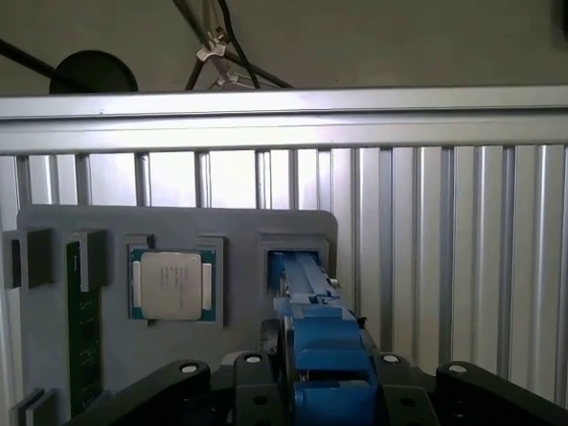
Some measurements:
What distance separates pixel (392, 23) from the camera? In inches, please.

Roughly 41.2in.

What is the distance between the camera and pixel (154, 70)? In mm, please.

1065mm or so.

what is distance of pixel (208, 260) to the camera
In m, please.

I'd say 0.230m.

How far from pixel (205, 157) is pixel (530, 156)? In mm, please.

They're about 213mm apart.

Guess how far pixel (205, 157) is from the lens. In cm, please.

About 24.6cm.

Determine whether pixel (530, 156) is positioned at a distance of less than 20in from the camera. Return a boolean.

true

